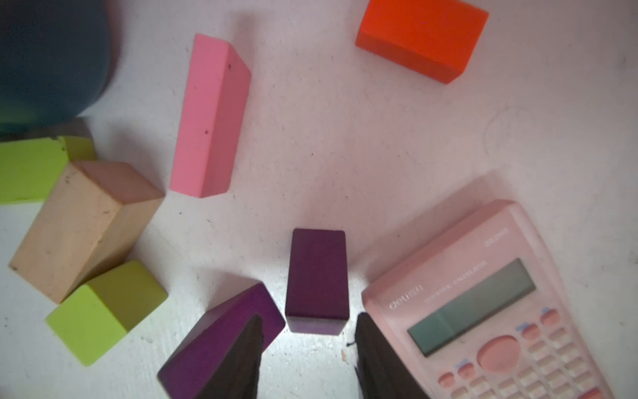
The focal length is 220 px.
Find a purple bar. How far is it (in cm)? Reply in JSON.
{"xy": [317, 306], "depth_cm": 10.1}
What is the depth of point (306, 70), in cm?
11.6
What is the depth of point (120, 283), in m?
0.117
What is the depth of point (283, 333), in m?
0.136
